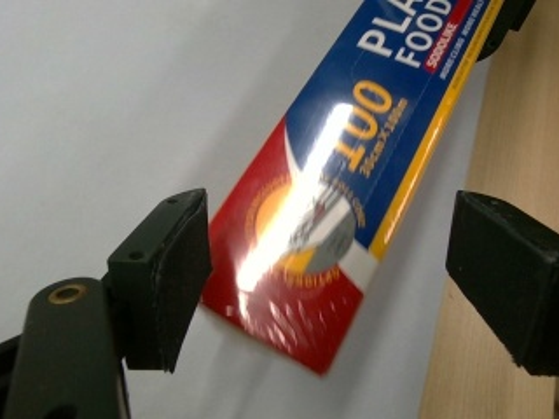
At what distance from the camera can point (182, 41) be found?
0.256 meters

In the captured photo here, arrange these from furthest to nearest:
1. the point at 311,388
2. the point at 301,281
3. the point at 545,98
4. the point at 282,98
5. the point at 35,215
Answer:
1. the point at 545,98
2. the point at 282,98
3. the point at 35,215
4. the point at 311,388
5. the point at 301,281

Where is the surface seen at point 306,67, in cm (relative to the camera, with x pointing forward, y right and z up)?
(25.4, 1.8, 9.6)

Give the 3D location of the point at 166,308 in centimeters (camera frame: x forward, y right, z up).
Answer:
(7.6, -2.2, -2.0)

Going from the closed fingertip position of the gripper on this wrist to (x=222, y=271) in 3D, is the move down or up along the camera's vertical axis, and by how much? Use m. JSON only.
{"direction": "down", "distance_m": 0.019}

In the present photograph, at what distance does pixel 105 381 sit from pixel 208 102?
8.23 inches

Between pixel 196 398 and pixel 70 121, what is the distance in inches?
6.77

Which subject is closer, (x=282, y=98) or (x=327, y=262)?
(x=327, y=262)

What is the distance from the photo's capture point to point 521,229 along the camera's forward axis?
78 mm

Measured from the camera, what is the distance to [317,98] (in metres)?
0.153

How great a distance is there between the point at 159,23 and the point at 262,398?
0.244m

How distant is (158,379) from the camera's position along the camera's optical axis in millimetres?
178

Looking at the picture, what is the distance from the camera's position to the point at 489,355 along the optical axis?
19.3 cm

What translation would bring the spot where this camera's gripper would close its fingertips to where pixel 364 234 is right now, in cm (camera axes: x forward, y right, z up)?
(2.6, 1.7, -0.7)

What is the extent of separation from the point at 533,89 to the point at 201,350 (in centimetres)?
29.8

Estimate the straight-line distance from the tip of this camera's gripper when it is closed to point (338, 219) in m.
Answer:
0.028

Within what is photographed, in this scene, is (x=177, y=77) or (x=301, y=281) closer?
(x=301, y=281)

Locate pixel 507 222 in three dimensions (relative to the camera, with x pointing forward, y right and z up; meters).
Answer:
(0.080, 0.050, -0.003)

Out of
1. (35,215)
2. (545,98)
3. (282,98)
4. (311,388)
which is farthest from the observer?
(545,98)

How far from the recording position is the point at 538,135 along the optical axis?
265mm

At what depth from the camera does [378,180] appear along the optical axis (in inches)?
5.59

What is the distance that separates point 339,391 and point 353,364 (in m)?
0.014

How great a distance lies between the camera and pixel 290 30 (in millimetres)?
267

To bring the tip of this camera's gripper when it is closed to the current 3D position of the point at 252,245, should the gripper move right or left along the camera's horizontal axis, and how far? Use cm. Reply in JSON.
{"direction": "left", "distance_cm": 2.3}

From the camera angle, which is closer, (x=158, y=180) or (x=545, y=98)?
(x=158, y=180)

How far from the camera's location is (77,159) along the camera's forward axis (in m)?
0.218
